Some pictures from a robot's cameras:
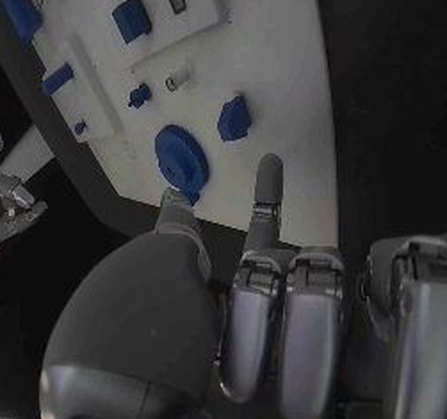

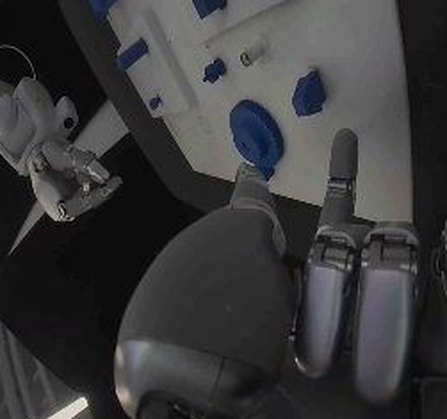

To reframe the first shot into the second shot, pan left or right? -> left
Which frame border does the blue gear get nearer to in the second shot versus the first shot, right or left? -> right
